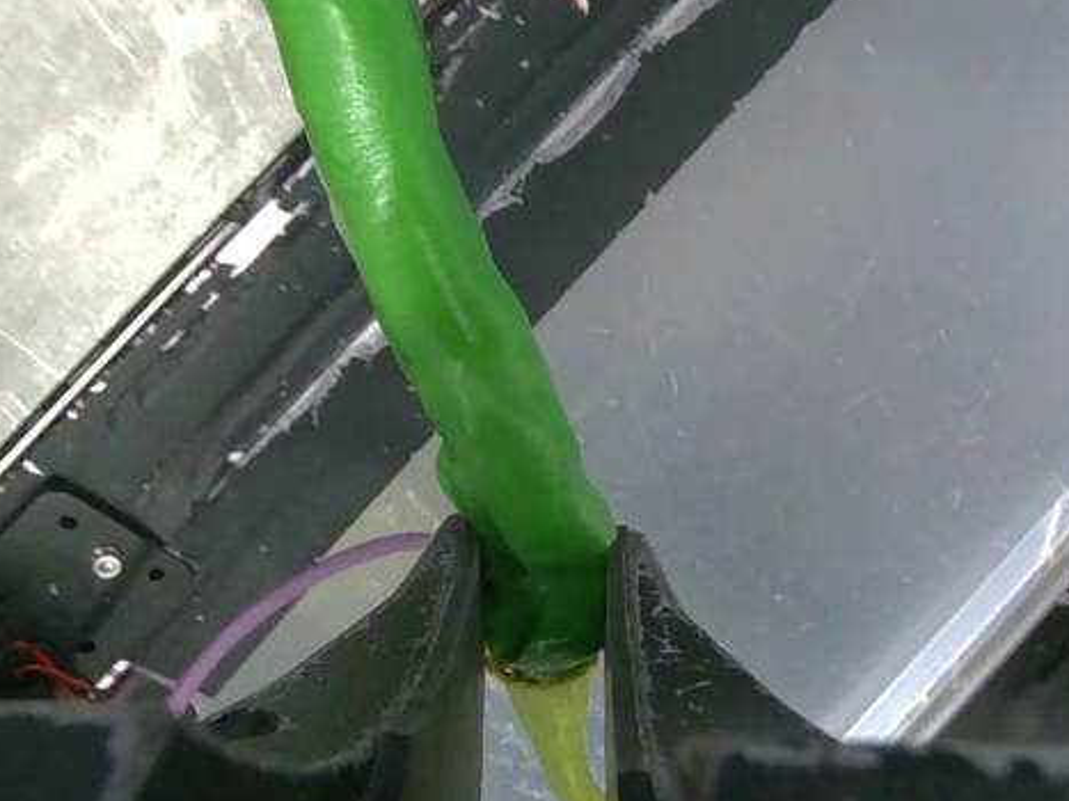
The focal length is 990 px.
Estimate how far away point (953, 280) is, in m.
0.544
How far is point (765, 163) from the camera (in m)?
0.458
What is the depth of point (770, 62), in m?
0.439
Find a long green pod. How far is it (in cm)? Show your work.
Pixel: (410, 216)
Edge pixels: (396, 354), (523, 308)
Apparent size = sqrt((523 - 396)^2 + (354 - 308)^2) = 135 px
True size: about 1.7 cm
Distance = focal length * true size / apparent size = 990 * 1.7 / 135 = 12.5 cm
